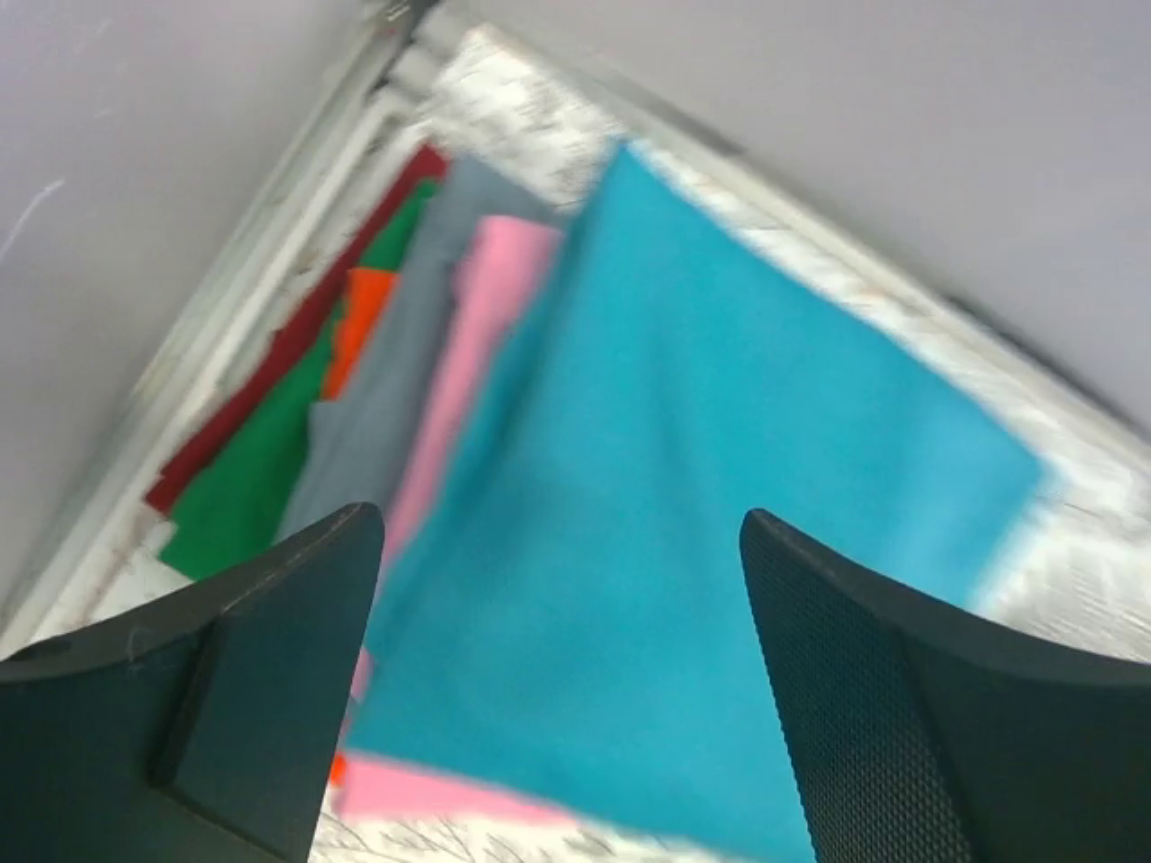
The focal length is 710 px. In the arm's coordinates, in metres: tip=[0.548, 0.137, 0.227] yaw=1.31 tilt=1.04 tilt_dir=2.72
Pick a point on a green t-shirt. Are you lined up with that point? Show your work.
Green t-shirt: pixel (243, 495)
Spot straight below the gripper: (494, 527)
Gap right in the picture: about -0.087 m
Gap up in the picture: about 0.013 m
Picture right, in the arm's axes = (cos(yaw), sin(yaw)) = (cos(1.31), sin(1.31)) = (0.258, 0.966)
Picture up, in the arm's axes = (-sin(yaw), cos(yaw)) = (-0.966, 0.258)
Move = gap right * picture right + gap up * picture up = -0.087 * (0.258, 0.966) + 0.013 * (-0.966, 0.258) = (-0.035, -0.081) m
Target = tip + move = (0.548, 0.137) + (-0.035, -0.081) = (0.513, 0.056) m
Distance to move = sqrt((-0.035)^2 + (-0.081)^2) = 0.088 m
Lined up (within 0.02 m)? 0.088 >= 0.02, so no
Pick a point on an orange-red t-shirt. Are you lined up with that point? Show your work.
Orange-red t-shirt: pixel (365, 306)
Spot straight below the gripper: (494, 527)
Gap right in the picture: about -0.042 m
Gap up in the picture: about 0.089 m
Picture right, in the arm's axes = (cos(yaw), sin(yaw)) = (cos(1.31), sin(1.31)) = (0.258, 0.966)
Picture up, in the arm's axes = (-sin(yaw), cos(yaw)) = (-0.966, 0.258)
Move = gap right * picture right + gap up * picture up = -0.042 * (0.258, 0.966) + 0.089 * (-0.966, 0.258) = (-0.097, -0.018) m
Target = tip + move = (0.548, 0.137) + (-0.097, -0.018) = (0.451, 0.119) m
Distance to move = sqrt((-0.097)^2 + (-0.018)^2) = 0.099 m
Lined up (within 0.02 m)? 0.099 >= 0.02, so no
